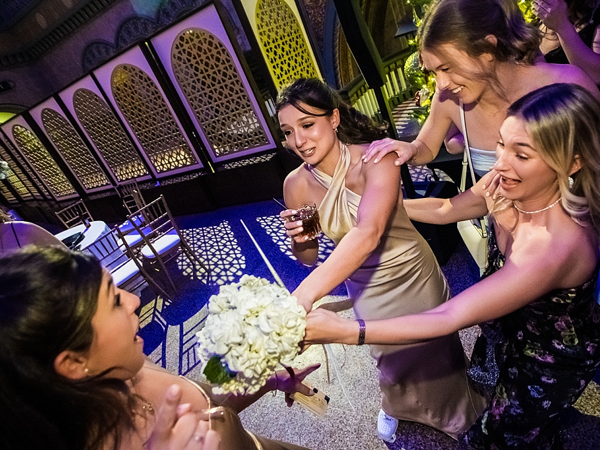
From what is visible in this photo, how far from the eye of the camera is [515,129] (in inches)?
43.1

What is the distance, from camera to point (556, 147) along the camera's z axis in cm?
102

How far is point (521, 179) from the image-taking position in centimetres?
110

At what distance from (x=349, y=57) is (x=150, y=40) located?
4.89m

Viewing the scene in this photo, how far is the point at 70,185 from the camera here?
10116 millimetres

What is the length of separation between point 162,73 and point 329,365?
18.6ft

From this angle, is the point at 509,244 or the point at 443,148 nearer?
the point at 509,244

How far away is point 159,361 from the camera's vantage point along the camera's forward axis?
3.47 meters

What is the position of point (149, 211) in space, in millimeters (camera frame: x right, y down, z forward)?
(-3286, -291, 7566)

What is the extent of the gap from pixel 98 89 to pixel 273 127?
3941mm

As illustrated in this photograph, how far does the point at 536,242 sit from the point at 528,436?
0.82 meters

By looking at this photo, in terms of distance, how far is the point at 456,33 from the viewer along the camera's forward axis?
1.40 m

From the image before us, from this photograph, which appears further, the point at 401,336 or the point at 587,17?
the point at 587,17

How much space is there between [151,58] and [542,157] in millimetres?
6385

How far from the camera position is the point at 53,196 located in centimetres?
1073

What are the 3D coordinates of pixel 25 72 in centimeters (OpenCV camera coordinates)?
(-889, -494, 1135)

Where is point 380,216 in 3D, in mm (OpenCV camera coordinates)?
(338, -36, 1399)

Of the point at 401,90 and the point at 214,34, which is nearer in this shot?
the point at 214,34

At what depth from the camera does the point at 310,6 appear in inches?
258

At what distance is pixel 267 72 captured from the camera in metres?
5.46

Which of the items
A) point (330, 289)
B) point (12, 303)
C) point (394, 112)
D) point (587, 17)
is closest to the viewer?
point (12, 303)

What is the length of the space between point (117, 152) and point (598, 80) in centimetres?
861

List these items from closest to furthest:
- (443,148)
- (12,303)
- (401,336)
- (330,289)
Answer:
(12,303) → (401,336) → (330,289) → (443,148)
